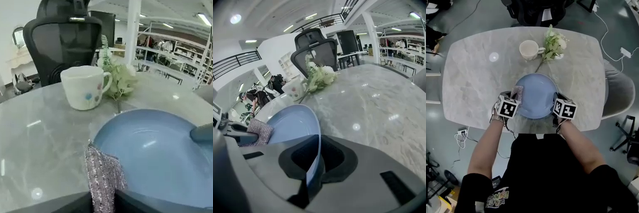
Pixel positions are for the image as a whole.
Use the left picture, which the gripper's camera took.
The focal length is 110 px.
Q1. Compute the depth of pixel (62, 92) in camera coordinates. I need it in centimetres.
A1. 36.1 centimetres

Q2. Measure the plate at (174, 160) to the scrubber at (106, 200), straight line. I need it in centimetres.
A2. 15.6 centimetres

Q3. Estimate the camera's range to the scrubber at (106, 200). I need it in centimetres.
A3. 6.4 centimetres

Q4. Pixel (94, 211) nearer to the lens than the plate at (174, 160)?
A4. Yep

